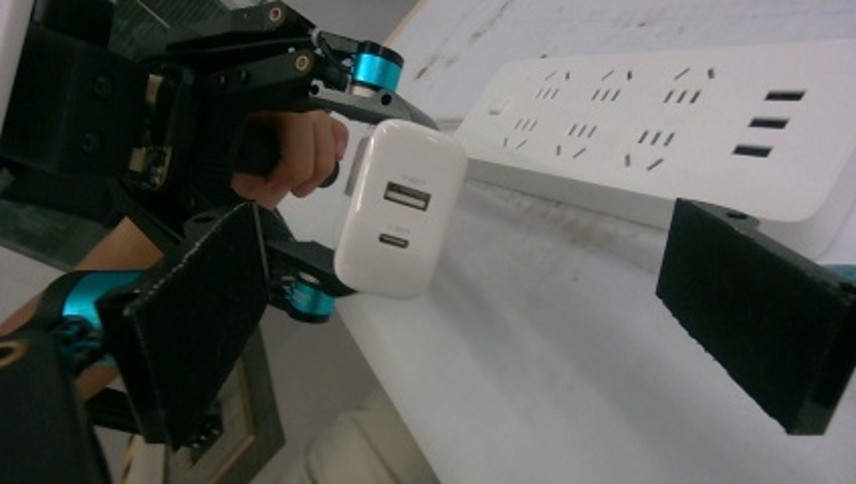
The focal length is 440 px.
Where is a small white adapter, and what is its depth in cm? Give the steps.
Position in the image: (408, 174)
Edges: (369, 292), (422, 127)
Apparent size = √((422 − 369)² + (292 − 127)²) = 173 px
Actual size ≈ 4.7 cm
Distance = focal length × actual size ÷ apparent size = 440 × 4.7 ÷ 173 = 12.0 cm
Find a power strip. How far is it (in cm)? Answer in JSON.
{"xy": [614, 134], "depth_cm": 22.2}
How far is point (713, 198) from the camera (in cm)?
17.3
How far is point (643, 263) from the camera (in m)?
0.209
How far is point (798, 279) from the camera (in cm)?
6.2
